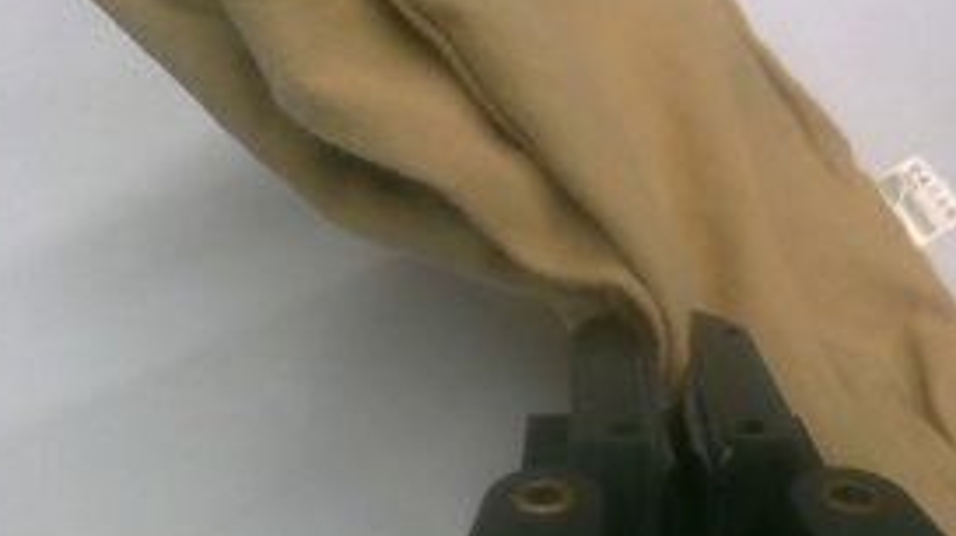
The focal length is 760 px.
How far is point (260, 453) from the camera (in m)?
0.141
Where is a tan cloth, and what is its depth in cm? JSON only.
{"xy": [492, 71], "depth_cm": 8.6}
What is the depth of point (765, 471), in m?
0.076
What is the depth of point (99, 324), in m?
0.141
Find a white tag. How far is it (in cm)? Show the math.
Pixel: (919, 197)
Opposite edges: (901, 166), (947, 233)
Size in pixels = √((947 − 901)² + (233 − 166)²) = 81 px
Real size ≈ 2.6 cm
Distance from the camera = focal length × real size / size in pixels = 760 × 2.6 / 81 = 24.4 cm
